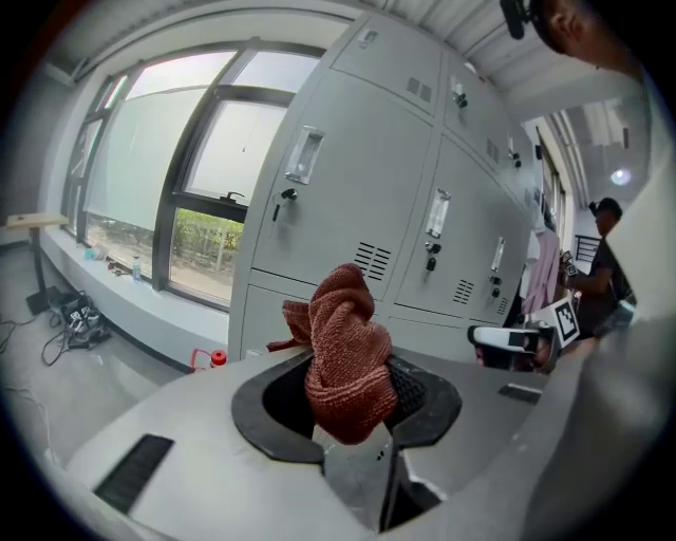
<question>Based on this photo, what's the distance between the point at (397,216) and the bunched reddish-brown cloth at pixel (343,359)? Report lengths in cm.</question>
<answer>about 28.3 centimeters</answer>
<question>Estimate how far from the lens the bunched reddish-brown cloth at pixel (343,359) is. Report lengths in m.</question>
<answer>about 0.072 meters</answer>
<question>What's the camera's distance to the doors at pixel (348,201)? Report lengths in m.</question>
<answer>about 0.266 meters</answer>
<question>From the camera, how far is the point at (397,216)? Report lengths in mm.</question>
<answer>about 287 millimeters</answer>
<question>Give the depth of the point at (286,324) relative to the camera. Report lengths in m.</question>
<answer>about 0.293 meters</answer>
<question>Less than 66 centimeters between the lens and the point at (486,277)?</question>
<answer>yes</answer>
